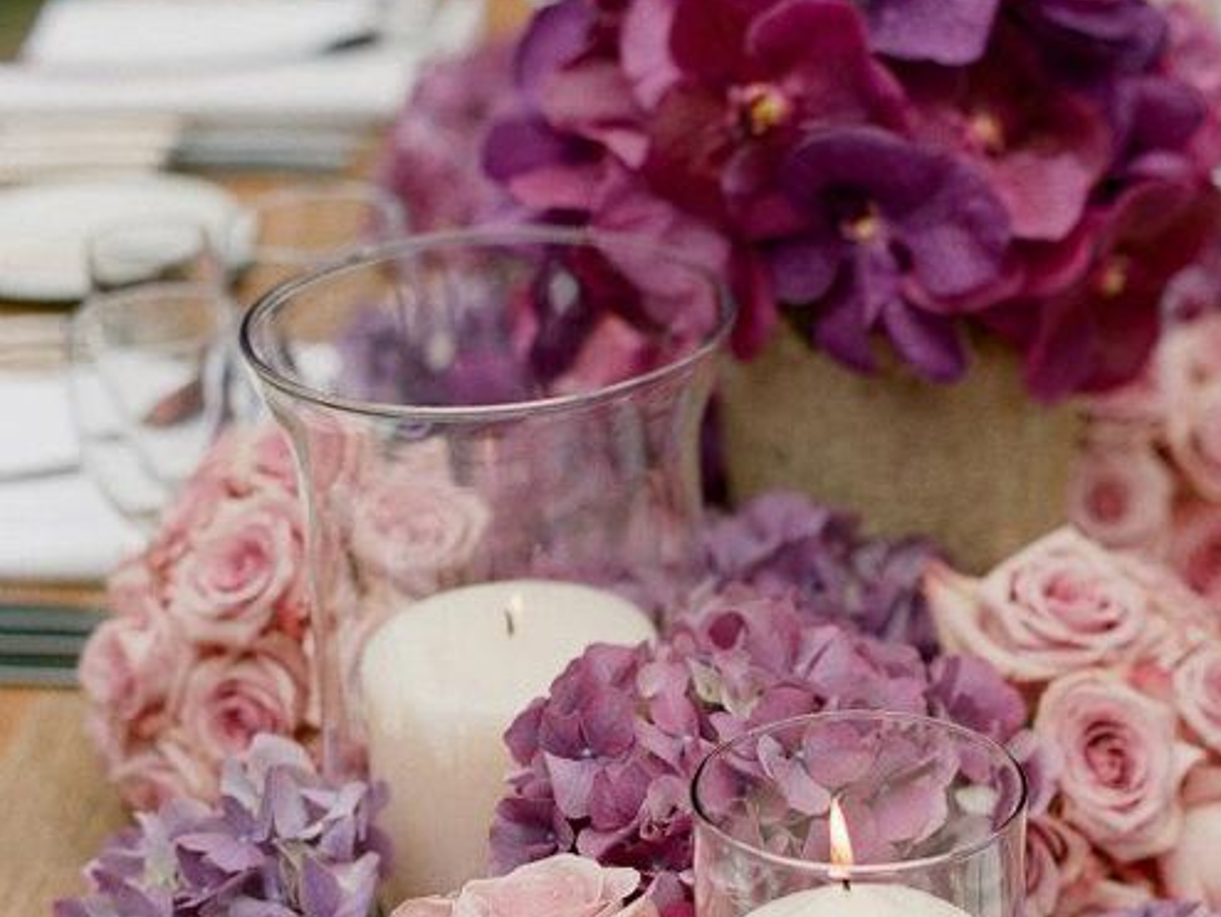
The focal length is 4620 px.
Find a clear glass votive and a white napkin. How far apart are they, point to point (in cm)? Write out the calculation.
Clear glass votive: pixel (480, 490), depth ≈ 139.9 cm
White napkin: pixel (191, 28), depth ≈ 233.8 cm
Difference across the image ≈ 38.0 cm
Depth difference = 233.8 − 139.9 = 93.9 cm
Straight-line distance = √(difference across the image² + depth difference²) = √(38.0² + 93.9²) = 101.3 cm
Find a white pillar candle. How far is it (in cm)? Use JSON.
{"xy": [468, 708], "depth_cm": 139.3}
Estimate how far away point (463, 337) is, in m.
1.575
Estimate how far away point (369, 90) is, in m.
2.237
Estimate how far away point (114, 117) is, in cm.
219.2
